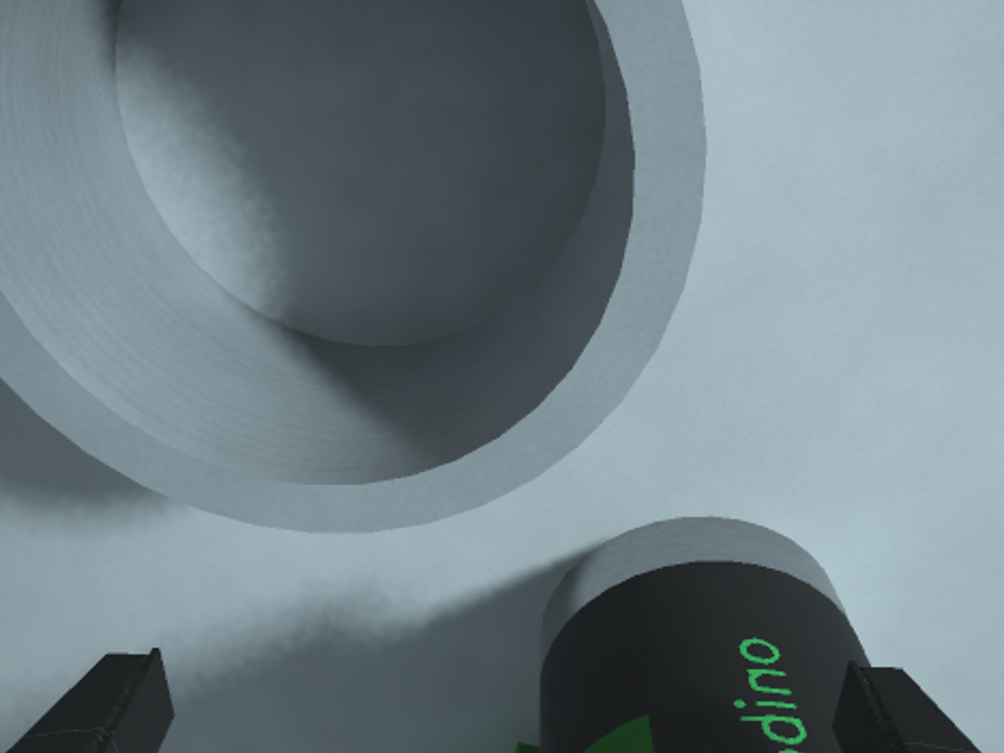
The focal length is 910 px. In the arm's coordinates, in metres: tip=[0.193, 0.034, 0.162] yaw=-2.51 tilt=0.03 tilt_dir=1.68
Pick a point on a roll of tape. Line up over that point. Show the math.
Roll of tape: at (187, 350)
Going straight down, the gripper lands at: (513, 448)
Gap right in the image ≈ -0.049 m
Gap up in the image ≈ 0.030 m
Image right, in the arm's axes = (cos(yaw), sin(yaw)) = (cos(-2.51), sin(-2.51)) = (-0.807, -0.590)
Image up, in the arm's axes = (-sin(yaw), cos(yaw)) = (0.590, -0.807)
Move = gap right × image right + gap up × image up = -0.049 × (-0.807, -0.590) + 0.030 × (0.590, -0.807) = (0.057, 0.005) m
Goal = tip + move = (0.193, 0.034) + (0.057, 0.005) = (0.250, 0.039) m
Length of the move = √(0.057² + 0.005²) = 0.057 m
Lined up already (within 0.02 m)? 0.057 ≥ 0.02, so no
